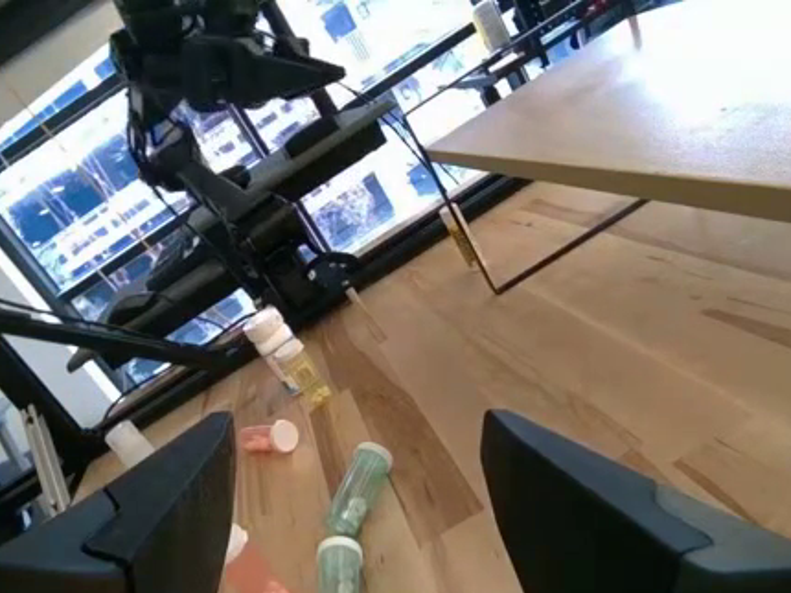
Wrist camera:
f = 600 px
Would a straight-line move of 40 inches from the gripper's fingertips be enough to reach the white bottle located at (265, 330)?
Yes

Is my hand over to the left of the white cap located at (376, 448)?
Yes

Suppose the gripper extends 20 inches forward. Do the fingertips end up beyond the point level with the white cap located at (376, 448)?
Yes

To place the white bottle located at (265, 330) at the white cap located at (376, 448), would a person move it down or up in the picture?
down

